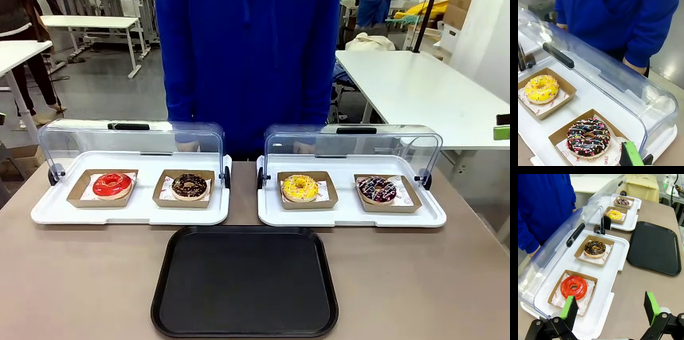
distance from camera to the sprinkled chocolate donut seen at [587, 137] (cm): 42.4
distance from camera to the spot at pixel [525, 128] (cm): 47.9
distance from camera to the spot at pixel [645, 7] (cm): 49.7
distance from camera to the spot at pixel [683, 19] (cm): 279.8
distance from camera to the spot at pixel [655, 129] (cm): 31.0
distance from camera to the spot at pixel [608, 108] (cm): 53.3
